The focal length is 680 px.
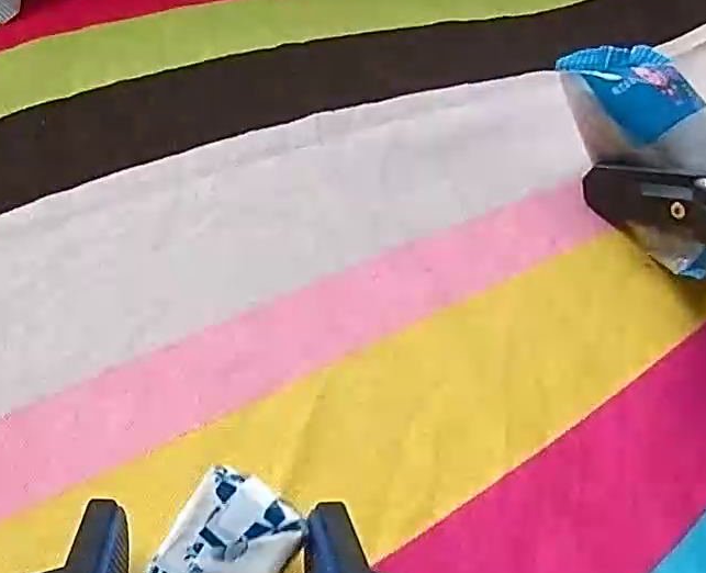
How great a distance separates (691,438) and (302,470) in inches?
4.39

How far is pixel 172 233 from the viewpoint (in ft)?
0.56

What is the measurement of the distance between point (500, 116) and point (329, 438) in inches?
6.03

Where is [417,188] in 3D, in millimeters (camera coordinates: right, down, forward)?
(20, -30, 207)

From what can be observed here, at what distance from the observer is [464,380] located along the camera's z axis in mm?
164

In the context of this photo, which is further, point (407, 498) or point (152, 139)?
point (152, 139)

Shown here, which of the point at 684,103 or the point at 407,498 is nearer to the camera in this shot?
the point at 407,498

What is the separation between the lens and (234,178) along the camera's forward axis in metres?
0.19

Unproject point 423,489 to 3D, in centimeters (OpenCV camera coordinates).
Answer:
(1.6, 4.3, 14.2)

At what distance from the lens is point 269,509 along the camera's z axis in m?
0.11

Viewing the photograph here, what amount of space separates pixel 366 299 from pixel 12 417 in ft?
0.29

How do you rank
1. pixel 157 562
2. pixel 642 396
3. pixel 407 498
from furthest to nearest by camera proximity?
pixel 642 396, pixel 407 498, pixel 157 562

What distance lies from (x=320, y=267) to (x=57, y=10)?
0.16 m

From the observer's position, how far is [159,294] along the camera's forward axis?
15.8 cm

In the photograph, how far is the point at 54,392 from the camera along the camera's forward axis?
134 mm

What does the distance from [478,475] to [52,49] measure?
19.8cm

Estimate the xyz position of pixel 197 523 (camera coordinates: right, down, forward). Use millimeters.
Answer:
(-25, 39, 105)

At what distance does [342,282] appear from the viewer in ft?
0.57

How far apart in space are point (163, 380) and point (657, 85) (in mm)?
172

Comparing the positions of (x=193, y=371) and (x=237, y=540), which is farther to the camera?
(x=193, y=371)

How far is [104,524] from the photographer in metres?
0.10

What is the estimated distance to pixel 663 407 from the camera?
0.17 meters

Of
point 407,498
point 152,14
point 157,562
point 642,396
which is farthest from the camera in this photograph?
point 152,14
